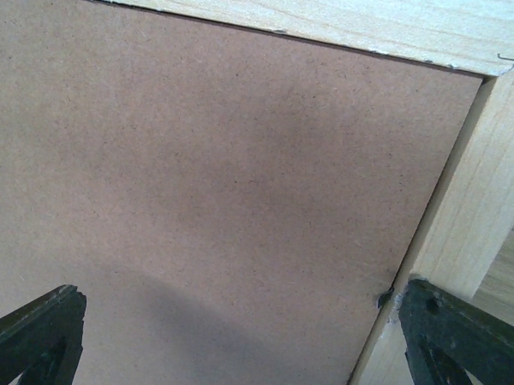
<question>Does the hand's line of travel pass the plain brown backing board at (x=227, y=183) at a distance of 0.54 inches or less?
(A) No
(B) Yes</question>
<answer>A</answer>
<question>Is the gripper going to be short of the plain brown backing board even after moving 0.4 inches in the direction it points?
(A) No
(B) Yes</question>
<answer>B</answer>
